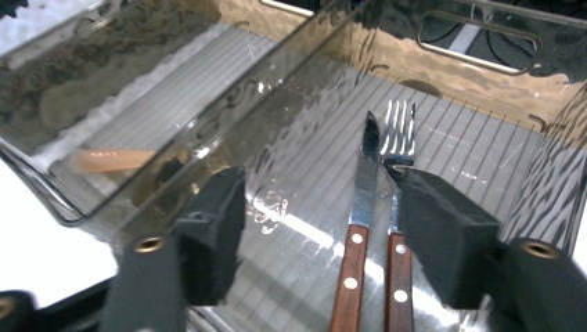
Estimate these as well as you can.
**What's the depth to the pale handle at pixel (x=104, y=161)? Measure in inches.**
The pale handle at pixel (x=104, y=161) sits about 9.3in away.

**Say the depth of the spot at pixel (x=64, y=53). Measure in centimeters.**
That's 24.8cm.

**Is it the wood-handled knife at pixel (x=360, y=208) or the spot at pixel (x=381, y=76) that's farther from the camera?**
The spot at pixel (x=381, y=76) lies farther out.

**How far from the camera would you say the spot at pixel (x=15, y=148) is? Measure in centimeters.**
Approximately 25.5cm.

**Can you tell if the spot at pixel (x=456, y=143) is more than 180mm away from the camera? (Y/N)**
Y

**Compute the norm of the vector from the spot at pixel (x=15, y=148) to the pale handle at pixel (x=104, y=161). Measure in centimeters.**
Roughly 9.1cm.

